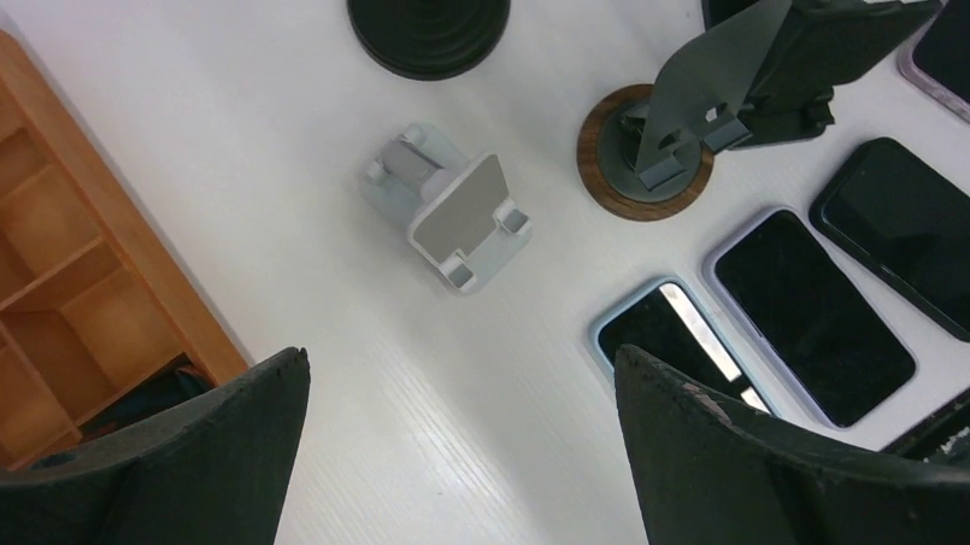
(1) How far is the black phone located at 889,210 laterally from where the fingertips are (centimeters)? Use a full sentence.
Solution: Measured left/right from the fingertips, the black phone located at 889,210 sits 28.8 centimetres right.
(2) How far would the fingers have to move in a straight line to touch the phone stand located at 460,183 (centimeters)? Use a full sentence.
Solution: Distance from the claw tips to the phone stand located at 460,183 is estimated at 12.8 centimetres.
(3) The black phone located at 889,210 — how far ahead of the fingertips along the approach axis (centimeters)? Use a full sentence.
Solution: Measured along the approach axis, the fingertips are short of the black phone located at 889,210 by 18.0 centimetres.
